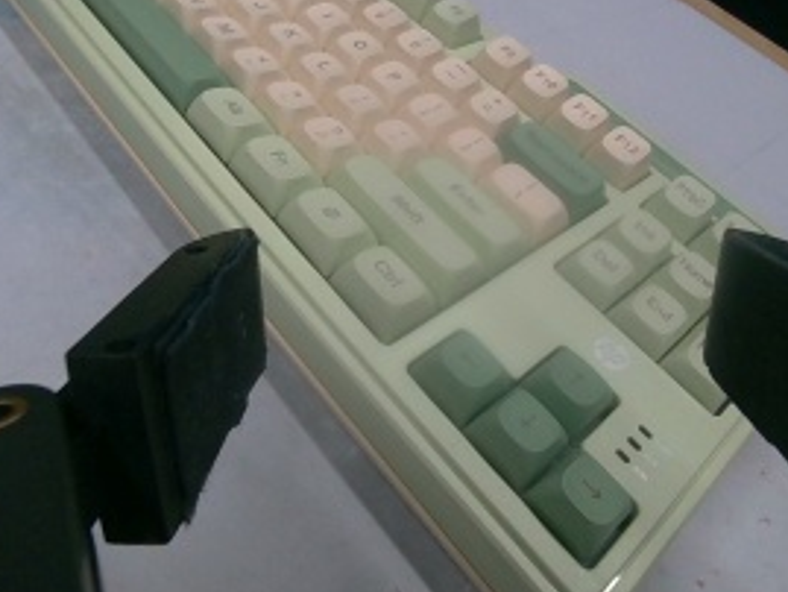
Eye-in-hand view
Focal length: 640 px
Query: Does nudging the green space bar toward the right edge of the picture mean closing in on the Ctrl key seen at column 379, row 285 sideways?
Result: Yes
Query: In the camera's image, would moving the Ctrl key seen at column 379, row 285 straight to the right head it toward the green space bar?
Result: No
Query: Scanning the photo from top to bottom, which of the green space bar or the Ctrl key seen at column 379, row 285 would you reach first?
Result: The green space bar
